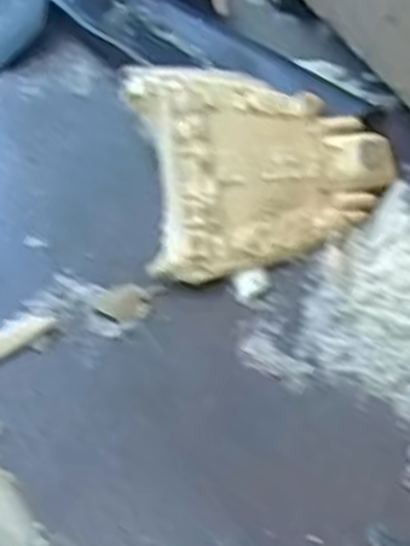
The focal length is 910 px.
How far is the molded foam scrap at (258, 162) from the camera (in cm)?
71.8
